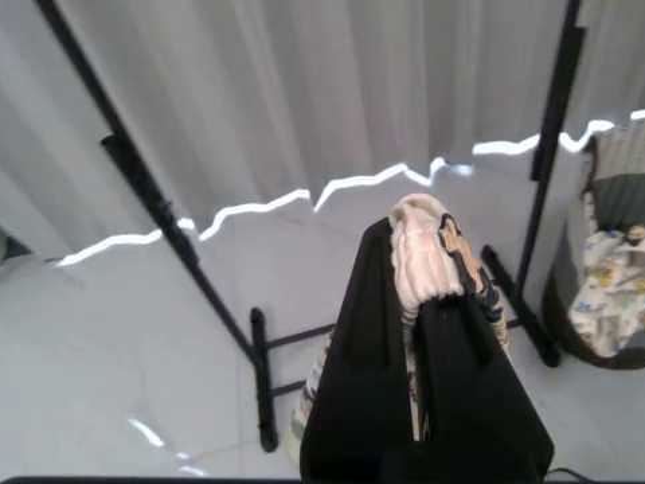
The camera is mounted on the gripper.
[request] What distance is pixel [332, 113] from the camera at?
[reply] approximately 4.7 ft
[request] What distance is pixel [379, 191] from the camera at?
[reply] approximately 5.2 ft
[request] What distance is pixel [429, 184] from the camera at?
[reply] approximately 5.1 ft
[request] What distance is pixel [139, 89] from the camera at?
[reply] approximately 4.2 ft
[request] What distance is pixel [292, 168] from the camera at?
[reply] approximately 5.0 ft
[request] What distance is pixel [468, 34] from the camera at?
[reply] approximately 4.1 ft
